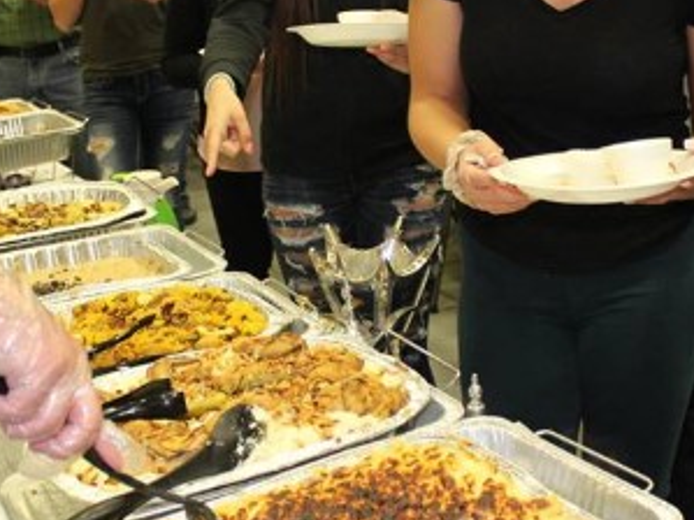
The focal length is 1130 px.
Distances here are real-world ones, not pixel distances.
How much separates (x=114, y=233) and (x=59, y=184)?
0.43 metres

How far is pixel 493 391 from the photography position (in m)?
1.64

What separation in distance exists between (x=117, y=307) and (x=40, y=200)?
2.62 feet

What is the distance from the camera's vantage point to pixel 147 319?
5.51 feet

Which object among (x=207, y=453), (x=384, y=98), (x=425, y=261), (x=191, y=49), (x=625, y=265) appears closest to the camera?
(x=207, y=453)

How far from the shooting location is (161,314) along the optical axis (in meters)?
1.76

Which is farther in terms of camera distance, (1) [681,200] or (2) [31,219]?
(2) [31,219]

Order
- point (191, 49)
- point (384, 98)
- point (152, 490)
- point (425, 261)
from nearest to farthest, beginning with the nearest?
point (152, 490)
point (425, 261)
point (384, 98)
point (191, 49)

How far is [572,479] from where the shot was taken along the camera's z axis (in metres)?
1.19

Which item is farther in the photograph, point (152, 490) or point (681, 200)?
point (681, 200)

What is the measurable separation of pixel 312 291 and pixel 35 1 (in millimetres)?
2115

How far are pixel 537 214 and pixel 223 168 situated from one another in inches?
50.2

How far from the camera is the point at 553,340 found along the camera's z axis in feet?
5.15

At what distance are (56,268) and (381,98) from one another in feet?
2.29

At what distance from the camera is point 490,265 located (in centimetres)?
159

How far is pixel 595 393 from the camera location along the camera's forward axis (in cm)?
159

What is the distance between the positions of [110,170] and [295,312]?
204 centimetres

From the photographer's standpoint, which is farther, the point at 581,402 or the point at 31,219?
the point at 31,219

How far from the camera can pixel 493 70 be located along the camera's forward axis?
1.53m

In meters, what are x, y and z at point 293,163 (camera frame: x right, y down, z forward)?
(-0.10, -0.19, 2.17)

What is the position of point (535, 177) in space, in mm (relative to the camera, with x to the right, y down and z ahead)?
(233, -102, 1394)

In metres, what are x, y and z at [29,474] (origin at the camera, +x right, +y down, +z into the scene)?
(-0.34, 0.23, 1.19)

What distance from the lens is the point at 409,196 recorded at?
2161 mm
